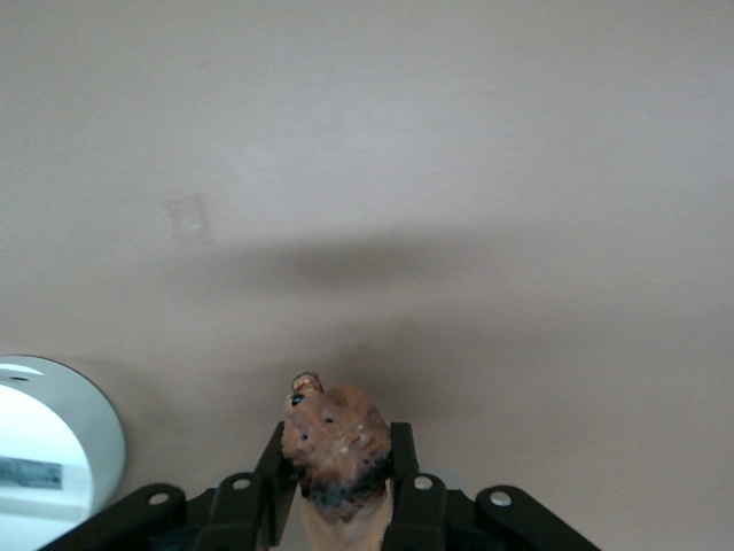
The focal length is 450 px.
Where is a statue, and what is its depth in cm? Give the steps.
Position in the image: (337, 442)
Edges: (291, 462), (389, 460)
Size in the image = sqrt((389 - 291)^2 + (462 - 460)^2) = 98 px
Real size: about 3.1 cm
Distance from the camera = focal length * real size / size in the image = 450 * 3.1 / 98 = 14.2 cm
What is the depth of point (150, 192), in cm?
25.1
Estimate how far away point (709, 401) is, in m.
0.294
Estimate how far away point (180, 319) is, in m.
0.265
